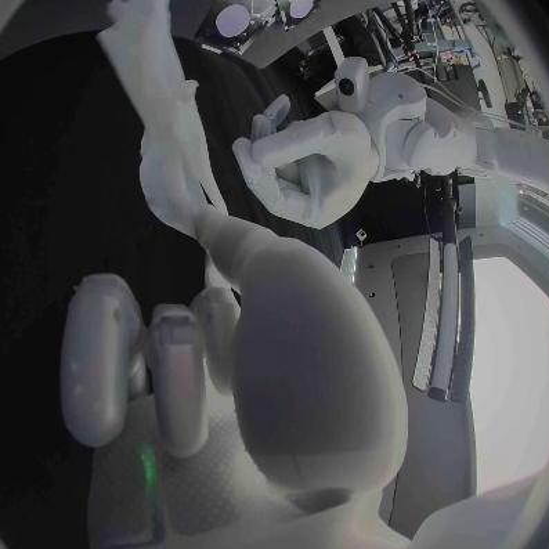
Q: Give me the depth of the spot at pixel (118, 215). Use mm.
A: 391 mm
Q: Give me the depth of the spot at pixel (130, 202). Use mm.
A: 421 mm
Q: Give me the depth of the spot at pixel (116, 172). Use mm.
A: 381 mm
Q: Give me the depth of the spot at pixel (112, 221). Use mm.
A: 378 mm
